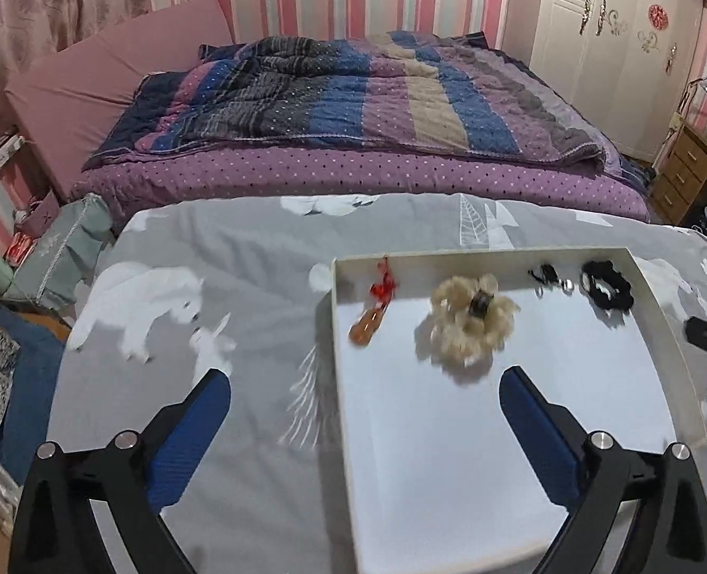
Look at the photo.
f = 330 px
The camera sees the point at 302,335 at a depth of 258 millimeters.
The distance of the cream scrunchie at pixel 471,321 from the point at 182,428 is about 220 millimeters.
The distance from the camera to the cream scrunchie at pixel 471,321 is 246 millimeters.
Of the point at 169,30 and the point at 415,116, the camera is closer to the point at 415,116.
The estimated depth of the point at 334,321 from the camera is 234 millimeters.
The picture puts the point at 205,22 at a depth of 1622 millimeters.
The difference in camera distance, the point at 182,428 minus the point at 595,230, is -260 millimeters.
